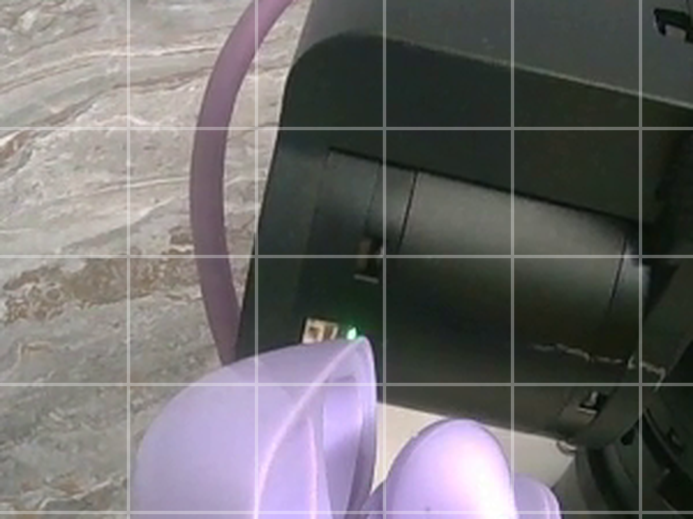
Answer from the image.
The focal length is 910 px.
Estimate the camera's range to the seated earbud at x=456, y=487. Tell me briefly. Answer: Roughly 8.5 centimeters.
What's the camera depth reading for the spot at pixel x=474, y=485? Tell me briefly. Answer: It's 8.5 centimeters away.
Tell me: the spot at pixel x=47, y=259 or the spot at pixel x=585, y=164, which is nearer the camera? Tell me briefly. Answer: Going with the spot at pixel x=585, y=164.
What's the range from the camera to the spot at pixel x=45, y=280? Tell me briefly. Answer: It's about 37.0 centimeters away.
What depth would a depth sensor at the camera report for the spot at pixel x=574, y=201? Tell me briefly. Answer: It's 11.6 centimeters away.
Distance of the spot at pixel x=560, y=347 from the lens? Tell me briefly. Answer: 12.3 centimeters.
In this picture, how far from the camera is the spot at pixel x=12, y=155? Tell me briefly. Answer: About 42.1 centimeters from the camera.
